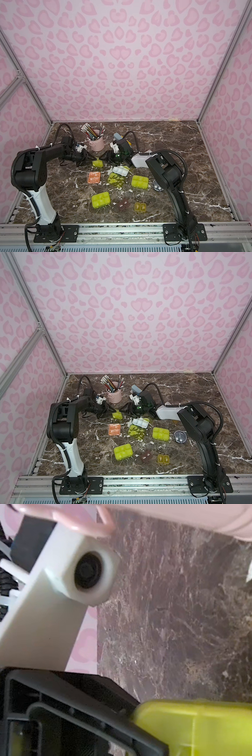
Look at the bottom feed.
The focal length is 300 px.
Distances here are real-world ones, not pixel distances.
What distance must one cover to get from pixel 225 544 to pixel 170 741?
0.100 m

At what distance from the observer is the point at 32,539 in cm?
18.0

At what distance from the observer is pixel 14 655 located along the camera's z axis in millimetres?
173

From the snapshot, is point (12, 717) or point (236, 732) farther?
point (12, 717)

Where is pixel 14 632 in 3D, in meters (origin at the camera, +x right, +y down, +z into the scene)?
(-0.055, 0.003, 0.172)

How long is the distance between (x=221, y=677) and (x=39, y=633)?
102 millimetres

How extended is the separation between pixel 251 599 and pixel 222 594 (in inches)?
0.98

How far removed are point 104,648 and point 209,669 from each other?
288 mm

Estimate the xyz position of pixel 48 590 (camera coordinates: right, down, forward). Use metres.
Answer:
(-0.038, -0.018, 0.174)

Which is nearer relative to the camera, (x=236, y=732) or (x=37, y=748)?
(x=236, y=732)

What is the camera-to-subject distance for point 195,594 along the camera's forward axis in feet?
0.615

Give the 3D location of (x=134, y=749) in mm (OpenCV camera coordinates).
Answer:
(4, 47, 121)

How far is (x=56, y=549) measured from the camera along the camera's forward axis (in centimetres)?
16.7

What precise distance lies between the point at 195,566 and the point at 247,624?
2.49 inches

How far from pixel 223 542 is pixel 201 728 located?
0.307ft

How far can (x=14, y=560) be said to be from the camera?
186 millimetres

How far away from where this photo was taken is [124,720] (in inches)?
5.00

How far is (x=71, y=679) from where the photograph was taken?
174 mm

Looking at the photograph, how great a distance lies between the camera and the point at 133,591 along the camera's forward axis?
12.33 inches

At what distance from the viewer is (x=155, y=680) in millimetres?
253
